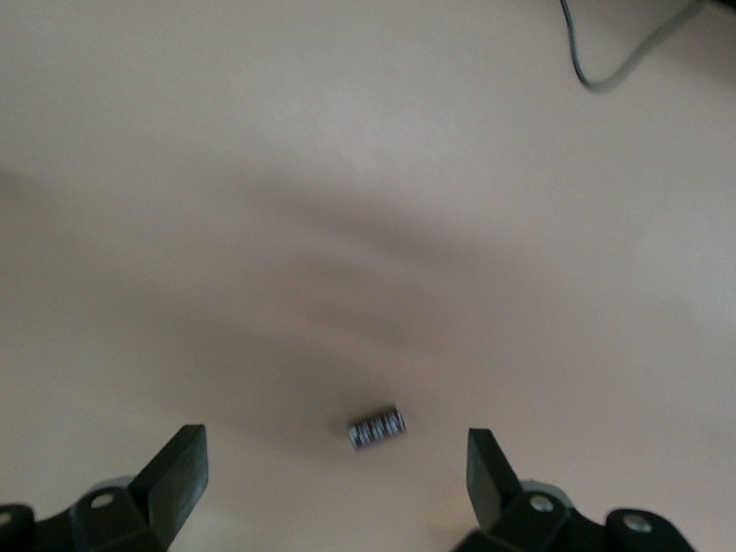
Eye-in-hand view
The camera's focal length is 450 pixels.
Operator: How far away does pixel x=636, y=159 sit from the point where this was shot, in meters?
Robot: 0.456
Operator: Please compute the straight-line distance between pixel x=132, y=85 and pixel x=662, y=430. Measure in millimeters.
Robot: 705
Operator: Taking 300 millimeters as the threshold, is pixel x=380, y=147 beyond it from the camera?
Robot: Yes.
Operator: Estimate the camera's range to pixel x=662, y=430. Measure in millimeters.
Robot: 537
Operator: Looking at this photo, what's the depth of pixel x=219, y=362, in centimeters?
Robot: 50.5
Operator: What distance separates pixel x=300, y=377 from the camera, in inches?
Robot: 20.1
